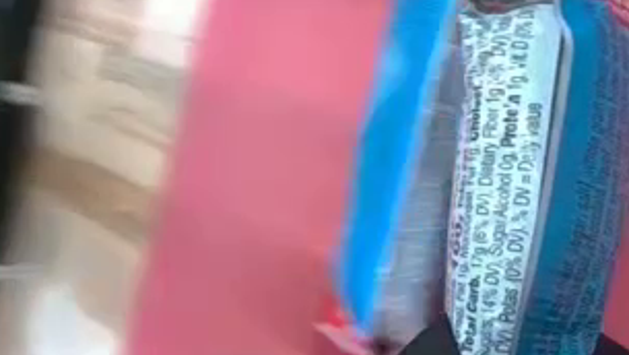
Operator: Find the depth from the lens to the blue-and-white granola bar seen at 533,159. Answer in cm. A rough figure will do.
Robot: ~7 cm
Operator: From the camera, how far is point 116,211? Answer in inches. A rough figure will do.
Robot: ~14 in
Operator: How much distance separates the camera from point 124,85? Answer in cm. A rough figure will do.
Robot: ~35 cm
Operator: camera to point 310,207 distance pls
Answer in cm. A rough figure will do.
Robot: ~25 cm
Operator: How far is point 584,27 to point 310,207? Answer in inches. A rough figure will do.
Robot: ~7 in
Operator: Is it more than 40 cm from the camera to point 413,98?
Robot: nope
